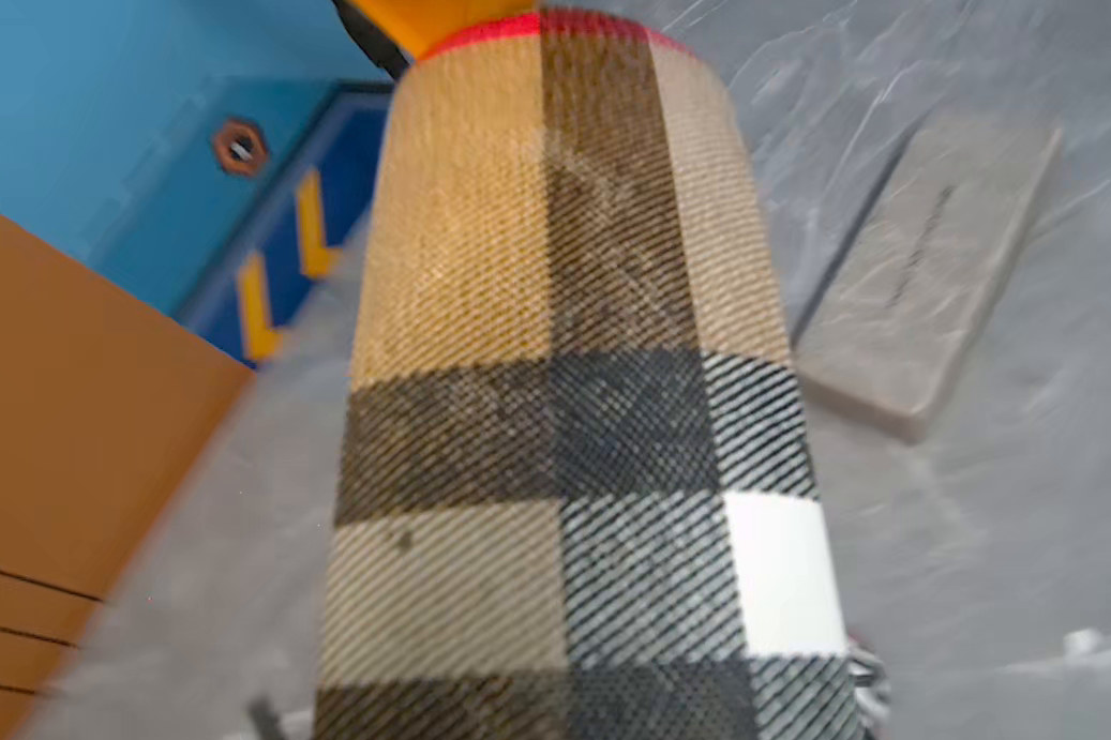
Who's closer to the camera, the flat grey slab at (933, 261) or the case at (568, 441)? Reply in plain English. The nearer to the camera, of the flat grey slab at (933, 261) and the case at (568, 441), is the case.
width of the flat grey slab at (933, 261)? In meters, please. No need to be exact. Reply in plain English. The breadth of the flat grey slab at (933, 261) is about 0.08 m.
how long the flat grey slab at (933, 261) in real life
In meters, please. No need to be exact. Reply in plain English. Measured end to end, the flat grey slab at (933, 261) is approximately 0.18 m.
